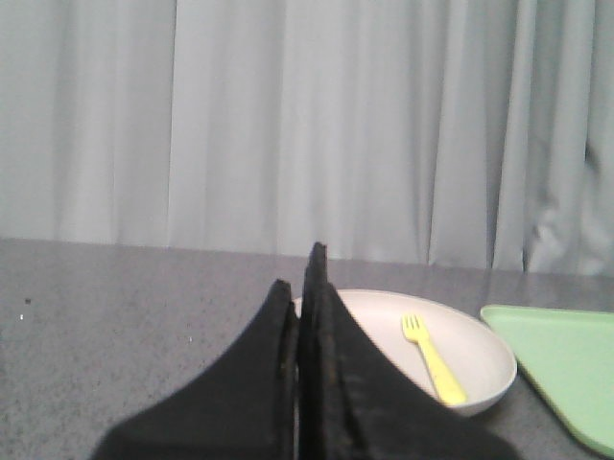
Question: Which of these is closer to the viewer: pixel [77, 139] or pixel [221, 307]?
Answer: pixel [221, 307]

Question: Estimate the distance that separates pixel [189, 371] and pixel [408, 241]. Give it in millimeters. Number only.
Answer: 467

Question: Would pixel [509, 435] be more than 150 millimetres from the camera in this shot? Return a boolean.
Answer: True

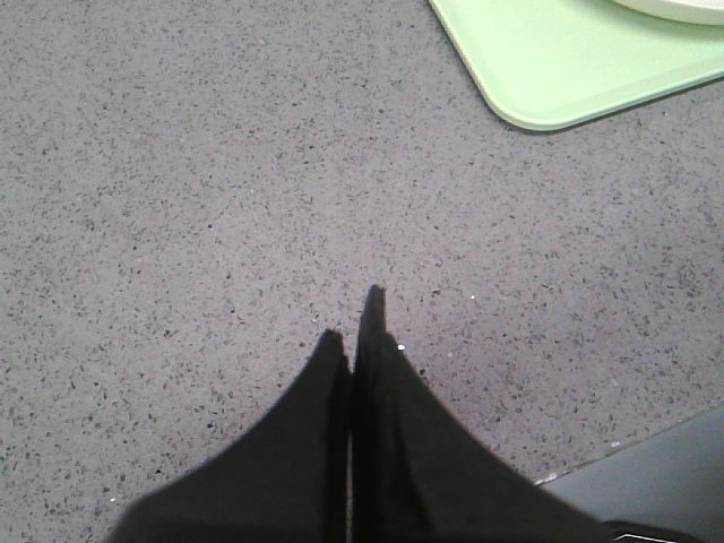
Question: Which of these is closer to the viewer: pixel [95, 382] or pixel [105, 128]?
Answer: pixel [95, 382]

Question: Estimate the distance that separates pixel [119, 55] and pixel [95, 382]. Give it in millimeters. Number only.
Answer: 214

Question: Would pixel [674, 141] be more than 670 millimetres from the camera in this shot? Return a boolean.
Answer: False

